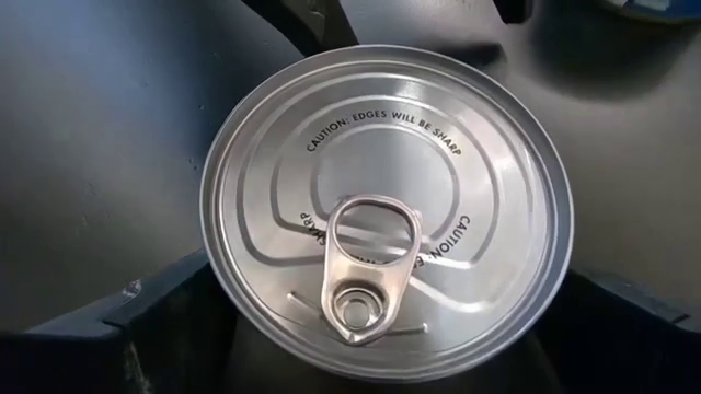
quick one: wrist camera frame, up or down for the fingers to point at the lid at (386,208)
Up.
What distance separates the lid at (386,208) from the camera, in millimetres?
88 mm.
